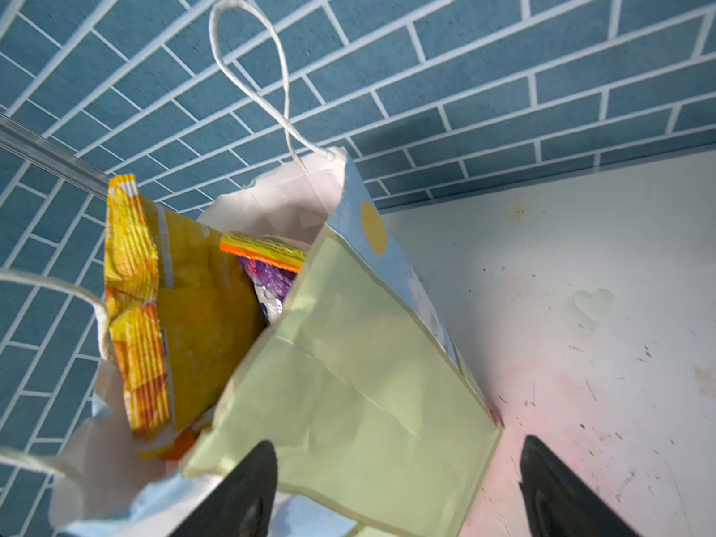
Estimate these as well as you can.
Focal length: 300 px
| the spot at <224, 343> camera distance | 0.200 metres |
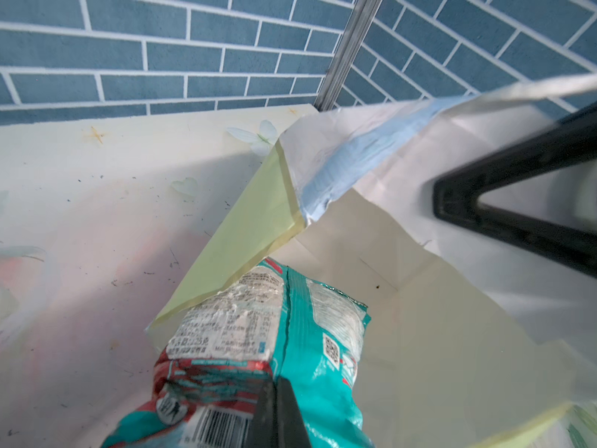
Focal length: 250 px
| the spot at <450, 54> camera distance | 0.495 metres |
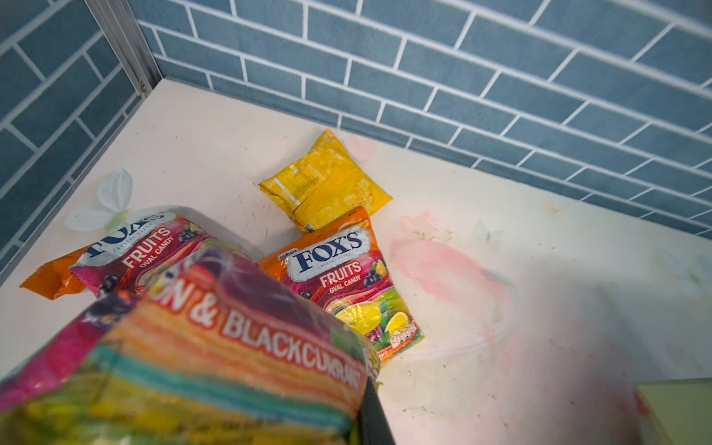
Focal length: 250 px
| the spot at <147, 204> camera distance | 0.296 metres |
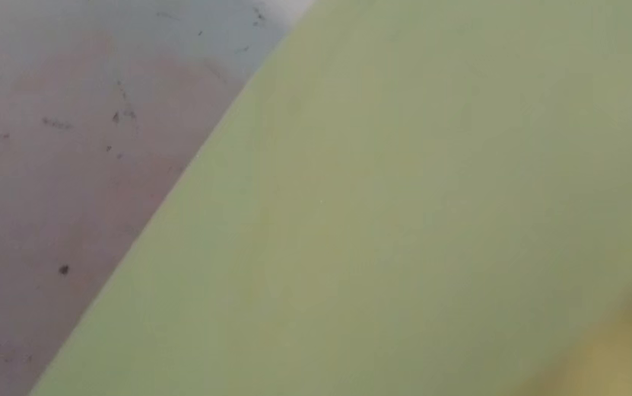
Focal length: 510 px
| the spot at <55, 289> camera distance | 0.213 metres |
